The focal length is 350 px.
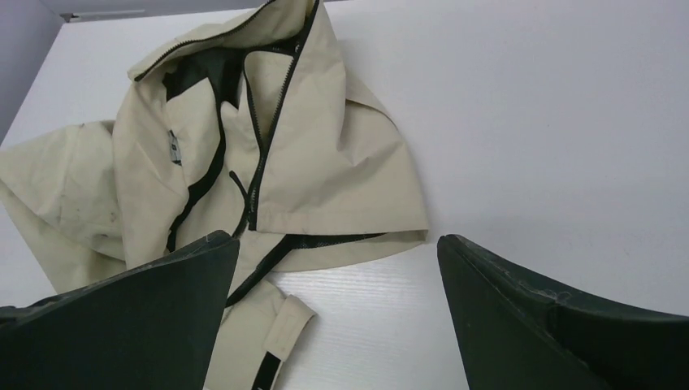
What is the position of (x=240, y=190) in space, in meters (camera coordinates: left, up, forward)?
(0.130, 0.004, 0.448)

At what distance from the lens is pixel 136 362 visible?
0.257 feet

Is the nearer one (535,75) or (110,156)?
(110,156)

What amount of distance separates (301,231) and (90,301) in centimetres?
34.1

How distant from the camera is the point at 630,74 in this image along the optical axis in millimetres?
446

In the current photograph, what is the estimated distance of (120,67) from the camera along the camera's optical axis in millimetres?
631

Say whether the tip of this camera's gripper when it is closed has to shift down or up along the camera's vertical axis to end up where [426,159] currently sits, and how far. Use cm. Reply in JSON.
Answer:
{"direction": "up", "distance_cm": 6.2}

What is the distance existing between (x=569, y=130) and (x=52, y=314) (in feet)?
1.674

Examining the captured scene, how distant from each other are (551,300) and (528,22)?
0.555m

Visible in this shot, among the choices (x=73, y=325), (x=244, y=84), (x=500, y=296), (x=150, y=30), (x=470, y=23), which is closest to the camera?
(x=73, y=325)

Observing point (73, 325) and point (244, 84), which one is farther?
point (244, 84)

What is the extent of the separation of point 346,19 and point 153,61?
301 millimetres

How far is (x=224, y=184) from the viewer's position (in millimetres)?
460

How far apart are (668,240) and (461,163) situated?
227 millimetres

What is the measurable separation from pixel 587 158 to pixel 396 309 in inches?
11.46

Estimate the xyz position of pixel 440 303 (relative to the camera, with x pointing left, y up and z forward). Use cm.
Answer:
(-11.0, -12.3, 38.9)

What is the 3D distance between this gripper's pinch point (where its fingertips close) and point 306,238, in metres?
0.293

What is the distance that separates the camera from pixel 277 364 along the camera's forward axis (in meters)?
0.372

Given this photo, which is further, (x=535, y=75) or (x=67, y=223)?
(x=535, y=75)

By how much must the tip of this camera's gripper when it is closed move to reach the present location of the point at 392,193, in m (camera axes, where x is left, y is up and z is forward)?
(-0.061, 0.018, 0.253)

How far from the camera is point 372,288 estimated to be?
1.342 feet

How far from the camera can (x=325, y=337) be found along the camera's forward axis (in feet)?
1.309

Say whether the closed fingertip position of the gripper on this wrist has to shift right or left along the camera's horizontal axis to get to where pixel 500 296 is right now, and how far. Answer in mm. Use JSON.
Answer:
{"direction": "right", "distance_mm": 44}

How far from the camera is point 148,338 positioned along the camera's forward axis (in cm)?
8.3

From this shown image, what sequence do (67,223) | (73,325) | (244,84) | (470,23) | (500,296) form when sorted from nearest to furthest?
(73,325) < (500,296) < (67,223) < (244,84) < (470,23)

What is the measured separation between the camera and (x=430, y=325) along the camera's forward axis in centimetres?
38.3

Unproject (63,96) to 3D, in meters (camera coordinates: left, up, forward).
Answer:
(0.507, 0.177, 0.631)
